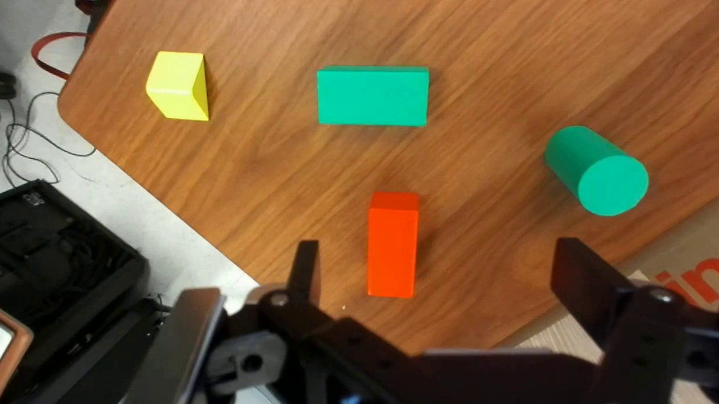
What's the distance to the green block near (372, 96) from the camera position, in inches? approximately 9.6 inches
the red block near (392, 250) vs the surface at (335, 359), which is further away the red block near (392, 250)
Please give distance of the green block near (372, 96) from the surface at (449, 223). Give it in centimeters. approximately 10.7 centimeters
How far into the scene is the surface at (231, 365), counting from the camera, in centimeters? approximately 11.1 centimeters
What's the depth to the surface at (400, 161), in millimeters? approximately 286 millimeters
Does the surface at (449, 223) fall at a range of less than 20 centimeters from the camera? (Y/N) N
